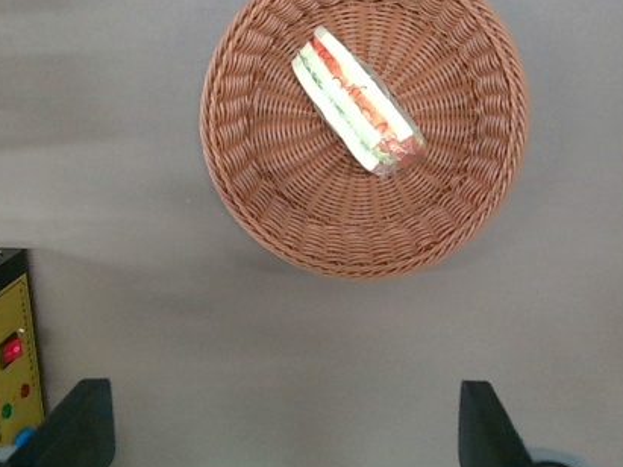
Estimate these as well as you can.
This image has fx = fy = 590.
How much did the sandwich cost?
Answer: Can't tell from the photo.
I'd like to know which is nearer the camera: the sandwich at x=358, y=103 or the basket at x=264, y=184.
Answer: The sandwich.
What's the grasp width for the sandwich at x=358, y=103? Measure in millimeters. A rough figure will do. Say it as you would aloud.
Answer: Fifty-two millimetres.
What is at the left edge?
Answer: It is a yellow and black object with a red switch-like part and small coloured dots.
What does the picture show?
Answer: A wrapped sandwich lies in a round brown wicker basket on a grey surface, with a yellow and black object at the left edge and dark gripper fingers at the bottom.
